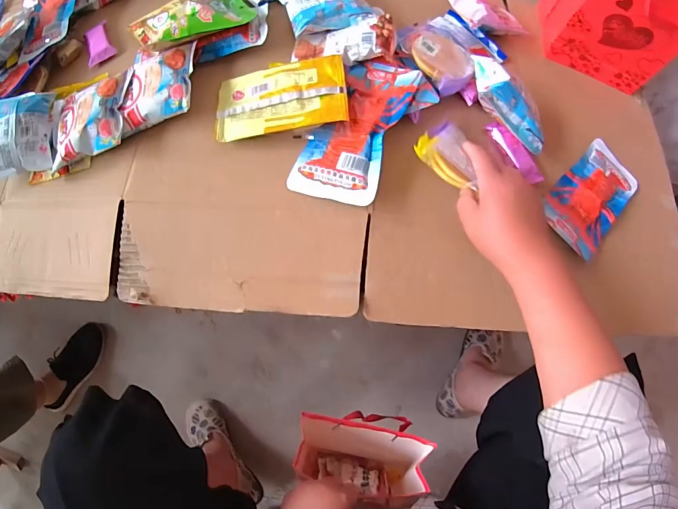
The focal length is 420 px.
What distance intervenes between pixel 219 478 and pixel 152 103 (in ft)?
2.033

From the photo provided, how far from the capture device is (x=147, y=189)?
0.436m

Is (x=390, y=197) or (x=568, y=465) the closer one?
(x=568, y=465)

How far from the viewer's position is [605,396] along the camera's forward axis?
0.274 metres

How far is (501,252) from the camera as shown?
37.0 cm

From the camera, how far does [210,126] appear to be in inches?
17.92

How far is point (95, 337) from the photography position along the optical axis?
836mm

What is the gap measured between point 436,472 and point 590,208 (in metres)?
0.630

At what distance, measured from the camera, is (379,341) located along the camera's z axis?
87.8 centimetres

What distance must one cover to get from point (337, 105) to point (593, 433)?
0.416m

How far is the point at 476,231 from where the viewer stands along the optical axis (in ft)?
1.289

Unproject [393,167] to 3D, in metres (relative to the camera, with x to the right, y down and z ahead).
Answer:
(0.060, -0.099, 0.462)

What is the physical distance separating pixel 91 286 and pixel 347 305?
29.6 centimetres

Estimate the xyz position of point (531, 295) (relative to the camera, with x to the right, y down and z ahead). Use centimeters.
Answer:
(17.5, 3.5, 34.7)

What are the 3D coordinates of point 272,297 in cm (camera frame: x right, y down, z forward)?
(-6.9, 4.4, 42.4)

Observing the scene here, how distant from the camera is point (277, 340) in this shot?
867 millimetres

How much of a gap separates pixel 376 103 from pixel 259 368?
23.84 inches

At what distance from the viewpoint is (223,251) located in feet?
1.422

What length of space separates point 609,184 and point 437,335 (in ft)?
1.689
